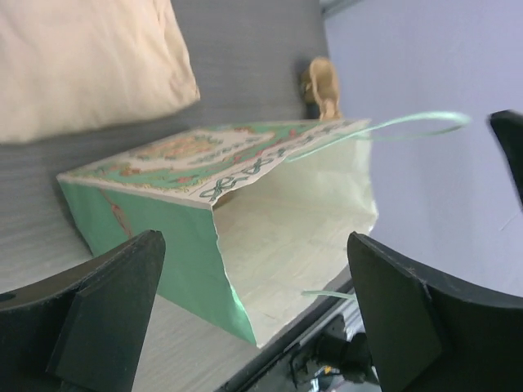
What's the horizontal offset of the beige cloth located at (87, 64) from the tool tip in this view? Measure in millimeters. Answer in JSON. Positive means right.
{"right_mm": -195}

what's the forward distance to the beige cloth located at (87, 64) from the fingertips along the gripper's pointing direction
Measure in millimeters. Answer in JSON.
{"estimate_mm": 271}

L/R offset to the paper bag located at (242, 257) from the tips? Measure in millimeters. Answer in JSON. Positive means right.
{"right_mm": -17}

